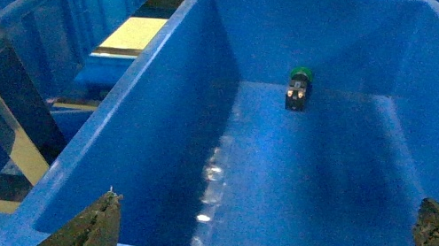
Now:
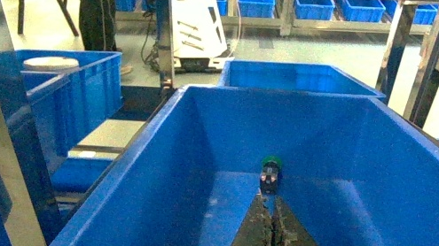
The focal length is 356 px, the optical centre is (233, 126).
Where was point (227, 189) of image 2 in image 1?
[250, 103]
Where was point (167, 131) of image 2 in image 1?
[177, 44]
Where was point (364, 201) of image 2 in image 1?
[402, 122]
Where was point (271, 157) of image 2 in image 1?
[301, 69]
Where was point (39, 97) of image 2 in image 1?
[40, 1]
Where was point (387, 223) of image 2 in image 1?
[424, 152]
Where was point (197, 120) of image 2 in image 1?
[218, 25]
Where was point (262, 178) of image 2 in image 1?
[289, 93]
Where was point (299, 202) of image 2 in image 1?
[328, 120]
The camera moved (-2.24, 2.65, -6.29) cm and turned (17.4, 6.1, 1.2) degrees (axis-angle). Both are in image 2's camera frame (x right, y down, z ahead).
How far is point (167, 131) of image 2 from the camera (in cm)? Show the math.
In image 1: (177, 44)
Lens distortion: small
Without the rotation = (177, 44) rotated by (-17.4, -6.1, -1.2) degrees = (138, 155)
Parallax in x = 138 - 167 = -29 px
Pixels from centre = 138 - 233 = -95 px
Depth = (focal length * move right - pixels from centre * move ahead) / parallax = (356 * (-2.24) - (-95) * (-6.29)) / (-29) = (-797.44 - 597.55) / (-29) = -1394.99 / (-29) = 48.1 cm
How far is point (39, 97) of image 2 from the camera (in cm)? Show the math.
In image 1: (40, 1)
Lens distortion: small
Without the rotation = (40, 1) rotated by (-17.4, -6.1, -1.2) degrees = (-1, 114)
Parallax in x = -1 - 39 = -40 px
Pixels from centre = -1 - 233 = -234 px
Depth = (focal length * move right - pixels from centre * move ahead) / parallax = (356 * (-2.24) - (-234) * (-6.29)) / (-40) = (-797.44 - 1471.86) / (-40) = -2269.3 / (-40) = 56.7 cm
